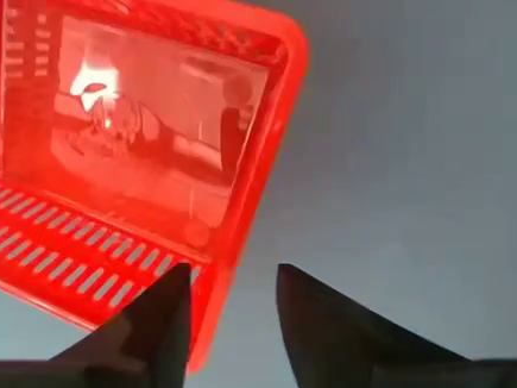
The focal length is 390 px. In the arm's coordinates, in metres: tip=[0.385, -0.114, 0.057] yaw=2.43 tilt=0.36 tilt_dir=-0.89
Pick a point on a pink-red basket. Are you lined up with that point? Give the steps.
Pink-red basket: pixel (67, 155)
Spot straight below the gripper: (278, 221)
Offset right in the picture ≈ -0.102 m
Offset up in the picture ≈ 0.026 m
Picture right, in the arm's axes = (cos(yaw), sin(yaw)) = (cos(2.43), sin(2.43)) = (-0.757, 0.653)
Picture up, in the arm's axes = (-sin(yaw), cos(yaw)) = (-0.653, -0.757)
Move = offset right × picture right + offset up × picture up = -0.102 × (-0.757, 0.653) + 0.026 × (-0.653, -0.757) = (0.060, -0.086) m
Target = tip + move = (0.385, -0.114) + (0.060, -0.086) = (0.445, -0.200) m
Distance to move = √(0.060² + (-0.086)²) = 0.105 m
Lined up (within 0.02 m)? 0.105 ≥ 0.02, so no
